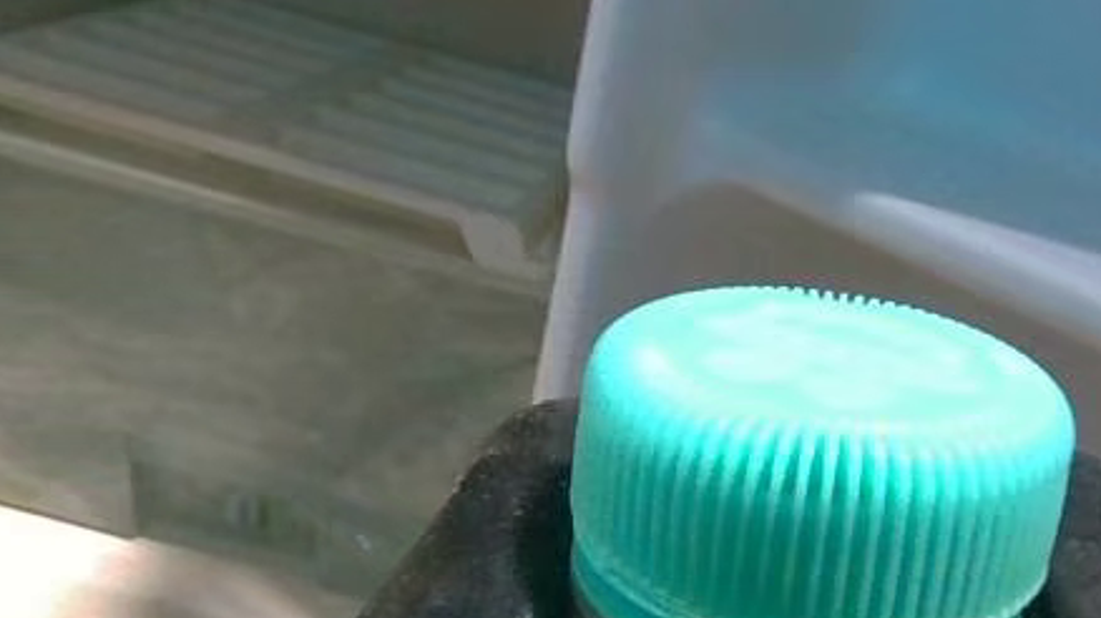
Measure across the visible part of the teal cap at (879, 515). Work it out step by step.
Real size ≈ 3.1 cm
Opposite edges: (573, 472), (1051, 540)
Size in the image = sqrt((1051 - 573)^2 + (540 - 472)^2) = 483 px
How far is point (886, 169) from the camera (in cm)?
19.4
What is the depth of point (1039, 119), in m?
0.21
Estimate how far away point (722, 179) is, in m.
0.20
